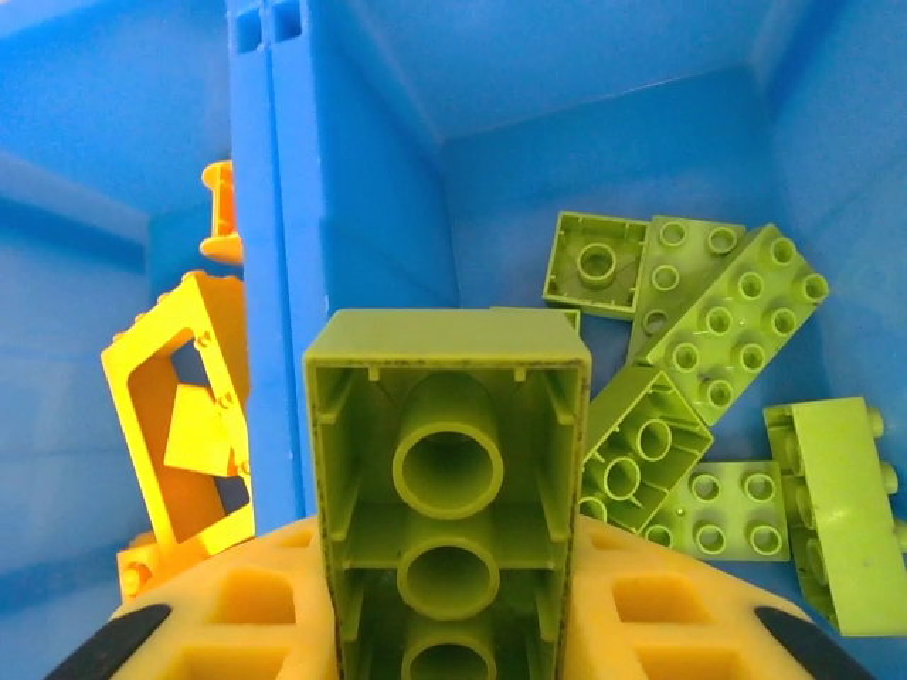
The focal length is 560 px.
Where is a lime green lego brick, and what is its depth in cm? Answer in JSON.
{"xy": [448, 411], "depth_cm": 6.6}
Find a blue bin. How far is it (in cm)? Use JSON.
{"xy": [411, 142], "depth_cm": 19.1}
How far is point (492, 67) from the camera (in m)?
0.188
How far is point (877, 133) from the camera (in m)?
0.143
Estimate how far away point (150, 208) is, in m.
0.254
